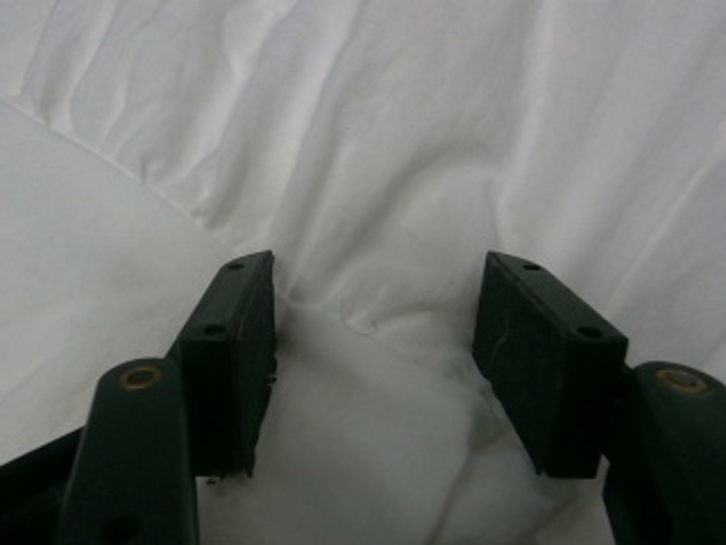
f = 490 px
depth to pixel (71, 121): 17.3 centimeters
pixel (545, 332) depth (from camera): 7.7 centimeters
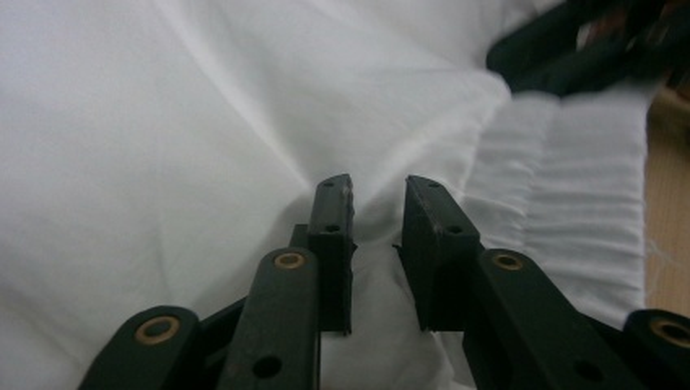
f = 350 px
depth to pixel (280, 283): 6.5 centimeters
pixel (339, 122) depth (from camera): 15.8 centimeters
